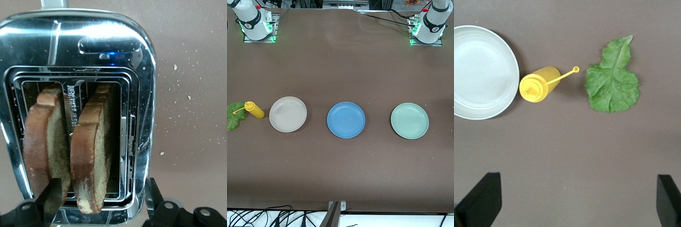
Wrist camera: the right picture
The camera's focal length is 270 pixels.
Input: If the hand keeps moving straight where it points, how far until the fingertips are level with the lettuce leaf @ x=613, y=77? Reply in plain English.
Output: Counting only the direction the gripper points, the lettuce leaf @ x=613, y=77 is ahead of the jaw tips by 39cm.
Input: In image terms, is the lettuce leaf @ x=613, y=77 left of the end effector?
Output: no
